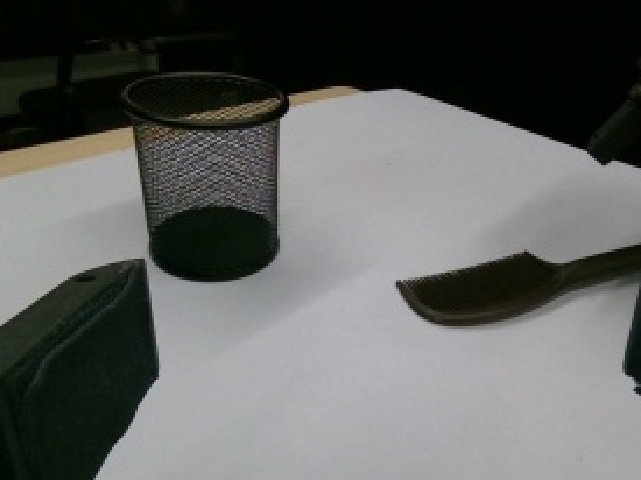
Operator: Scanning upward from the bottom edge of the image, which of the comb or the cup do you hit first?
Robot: the comb
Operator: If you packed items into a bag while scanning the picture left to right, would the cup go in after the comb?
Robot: no
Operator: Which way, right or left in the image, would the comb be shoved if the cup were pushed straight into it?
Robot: right
